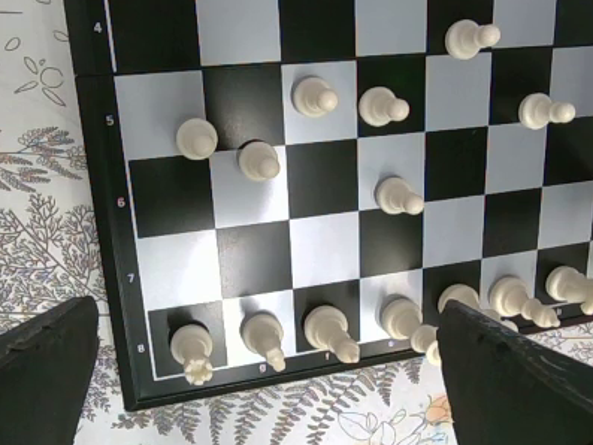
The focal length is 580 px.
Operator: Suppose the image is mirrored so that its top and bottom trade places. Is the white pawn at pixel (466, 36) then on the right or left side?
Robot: Right.
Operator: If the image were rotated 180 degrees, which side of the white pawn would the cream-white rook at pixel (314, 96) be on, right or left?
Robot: Right.
